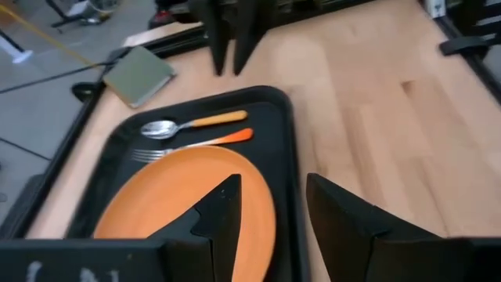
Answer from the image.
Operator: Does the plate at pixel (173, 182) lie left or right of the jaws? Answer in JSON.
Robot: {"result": "left"}
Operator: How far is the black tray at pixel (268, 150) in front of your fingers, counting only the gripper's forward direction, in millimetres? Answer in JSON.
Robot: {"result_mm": 248}
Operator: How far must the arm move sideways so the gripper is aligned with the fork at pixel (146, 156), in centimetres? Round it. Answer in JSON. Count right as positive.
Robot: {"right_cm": -20}
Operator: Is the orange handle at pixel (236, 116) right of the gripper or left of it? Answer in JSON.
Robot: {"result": "left"}
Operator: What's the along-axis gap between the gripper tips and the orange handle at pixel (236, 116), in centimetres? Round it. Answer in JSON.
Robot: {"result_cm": 31}
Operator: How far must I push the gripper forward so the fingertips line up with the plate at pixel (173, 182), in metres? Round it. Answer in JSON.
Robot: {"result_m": 0.24}
